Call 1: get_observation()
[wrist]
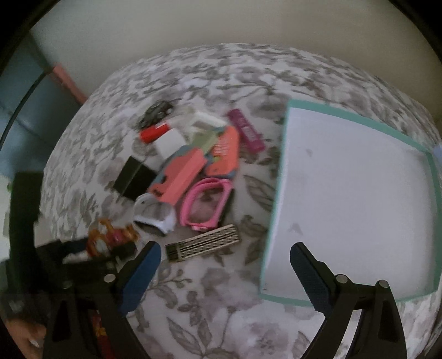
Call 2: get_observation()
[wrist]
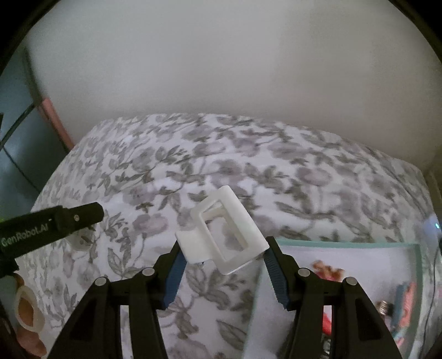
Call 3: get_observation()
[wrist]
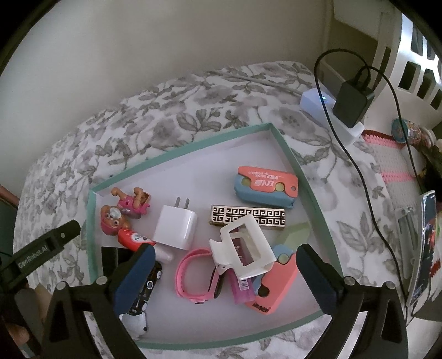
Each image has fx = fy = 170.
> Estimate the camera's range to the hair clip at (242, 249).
144 mm
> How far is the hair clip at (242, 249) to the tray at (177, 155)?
145 mm
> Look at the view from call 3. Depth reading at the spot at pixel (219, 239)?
183 mm
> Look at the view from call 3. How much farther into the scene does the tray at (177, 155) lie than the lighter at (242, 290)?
82 mm
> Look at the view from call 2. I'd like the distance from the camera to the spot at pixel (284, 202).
245 mm
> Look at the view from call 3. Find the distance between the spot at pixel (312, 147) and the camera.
215 mm
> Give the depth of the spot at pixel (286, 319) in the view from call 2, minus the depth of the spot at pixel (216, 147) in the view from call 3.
-69 mm
